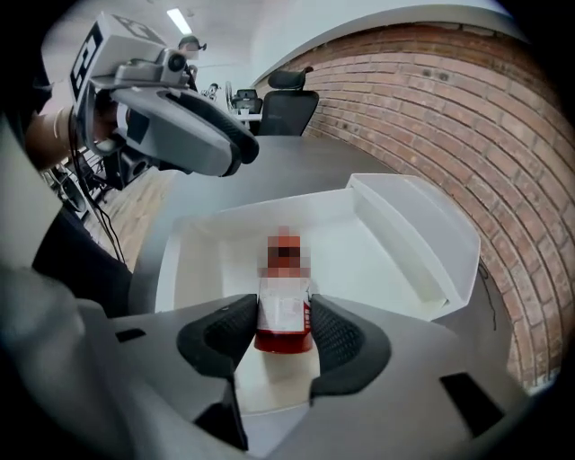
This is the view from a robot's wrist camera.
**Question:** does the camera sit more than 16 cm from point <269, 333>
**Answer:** Nope

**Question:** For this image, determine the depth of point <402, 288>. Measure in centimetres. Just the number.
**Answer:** 13

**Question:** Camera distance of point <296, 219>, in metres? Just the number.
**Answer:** 0.19

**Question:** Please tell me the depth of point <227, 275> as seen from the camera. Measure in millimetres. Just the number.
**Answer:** 147

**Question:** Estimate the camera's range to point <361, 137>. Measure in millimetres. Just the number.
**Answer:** 604

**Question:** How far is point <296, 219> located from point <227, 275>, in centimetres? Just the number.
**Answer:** 11

